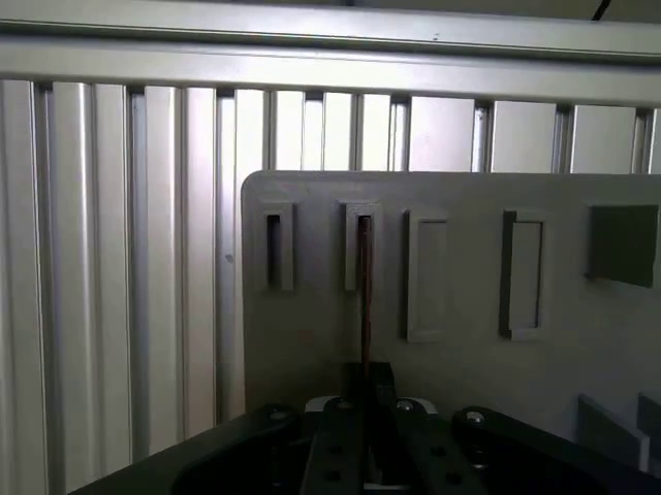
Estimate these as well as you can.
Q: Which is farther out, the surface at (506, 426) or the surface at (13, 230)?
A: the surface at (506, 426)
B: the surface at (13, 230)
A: B
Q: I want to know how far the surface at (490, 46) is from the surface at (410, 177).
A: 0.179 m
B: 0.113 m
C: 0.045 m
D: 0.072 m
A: D
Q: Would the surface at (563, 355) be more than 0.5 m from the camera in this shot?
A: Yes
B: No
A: B
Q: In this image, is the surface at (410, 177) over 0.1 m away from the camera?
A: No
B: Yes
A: B
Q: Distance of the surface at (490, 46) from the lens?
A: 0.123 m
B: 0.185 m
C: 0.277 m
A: B
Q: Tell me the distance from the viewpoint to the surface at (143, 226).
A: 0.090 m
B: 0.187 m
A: B
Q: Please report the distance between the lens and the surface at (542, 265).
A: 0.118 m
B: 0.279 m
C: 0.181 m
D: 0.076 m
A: C
